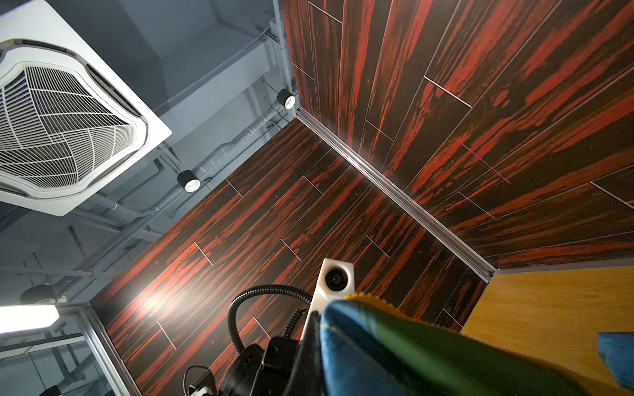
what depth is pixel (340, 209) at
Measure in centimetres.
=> 86.7 centimetres
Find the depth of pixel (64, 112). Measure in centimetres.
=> 123.9 centimetres
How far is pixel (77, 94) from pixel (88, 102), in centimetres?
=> 6.1 centimetres
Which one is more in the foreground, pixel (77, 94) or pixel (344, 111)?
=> pixel (344, 111)
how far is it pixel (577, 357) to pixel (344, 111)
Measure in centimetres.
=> 73.8 centimetres
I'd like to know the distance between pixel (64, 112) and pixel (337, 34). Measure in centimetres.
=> 163.8 centimetres
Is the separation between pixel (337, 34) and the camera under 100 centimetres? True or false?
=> true
